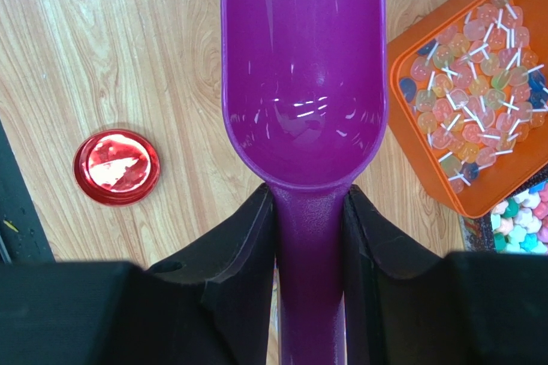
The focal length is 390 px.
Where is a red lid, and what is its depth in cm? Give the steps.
Pixel: (116, 157)
Edges: (113, 129), (119, 205)
Size in pixels = √((119 - 113)² + (205 - 129)²) = 76 px
Real size ≈ 6.3 cm
Depth = focal length × real size / size in pixels = 390 × 6.3 / 76 = 32.3 cm
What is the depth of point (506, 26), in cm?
39.7
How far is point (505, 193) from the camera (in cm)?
38.7
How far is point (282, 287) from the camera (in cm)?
12.4
